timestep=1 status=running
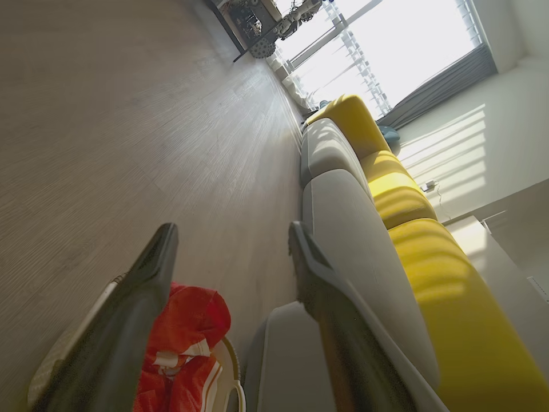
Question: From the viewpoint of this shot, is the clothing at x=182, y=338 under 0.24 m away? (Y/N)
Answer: N

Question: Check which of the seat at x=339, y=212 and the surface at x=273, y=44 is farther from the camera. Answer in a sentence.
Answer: I'd go with the surface at x=273, y=44.

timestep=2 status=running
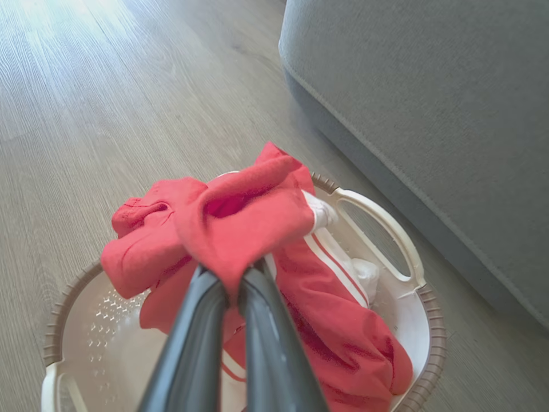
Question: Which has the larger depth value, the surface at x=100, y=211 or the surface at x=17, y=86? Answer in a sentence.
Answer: The surface at x=17, y=86 is the more distant one.

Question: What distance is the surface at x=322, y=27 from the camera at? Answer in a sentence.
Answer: I'd say 0.34 m.

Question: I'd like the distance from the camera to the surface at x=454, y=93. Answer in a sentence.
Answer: It's about 0.27 m away.

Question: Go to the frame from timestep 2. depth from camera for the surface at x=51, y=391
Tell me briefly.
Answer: Roughly 0.18 m.

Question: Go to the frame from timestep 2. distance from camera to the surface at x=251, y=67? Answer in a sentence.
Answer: The camera is 0.59 m from the surface at x=251, y=67.

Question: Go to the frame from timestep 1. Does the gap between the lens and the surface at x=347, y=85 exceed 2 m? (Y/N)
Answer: Y

